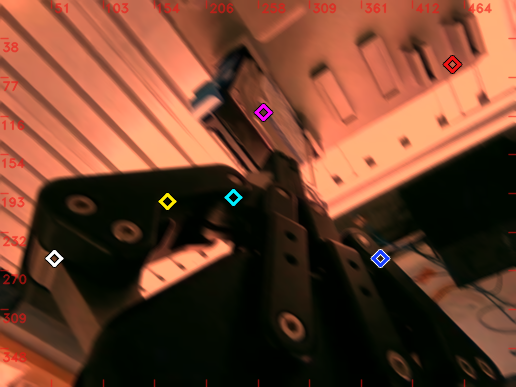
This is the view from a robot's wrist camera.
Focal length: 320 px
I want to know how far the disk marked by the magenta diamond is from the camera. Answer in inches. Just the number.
7.5
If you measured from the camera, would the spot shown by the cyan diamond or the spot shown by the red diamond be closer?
spot shown by the cyan diamond
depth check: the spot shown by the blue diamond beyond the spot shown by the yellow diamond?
Yes.
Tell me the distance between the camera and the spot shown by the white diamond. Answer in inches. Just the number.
2.9
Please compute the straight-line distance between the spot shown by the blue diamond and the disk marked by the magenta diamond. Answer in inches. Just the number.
4.4
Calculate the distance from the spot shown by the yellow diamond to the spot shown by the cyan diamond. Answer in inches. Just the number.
1.0
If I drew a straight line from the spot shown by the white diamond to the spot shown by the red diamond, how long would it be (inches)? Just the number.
13.0
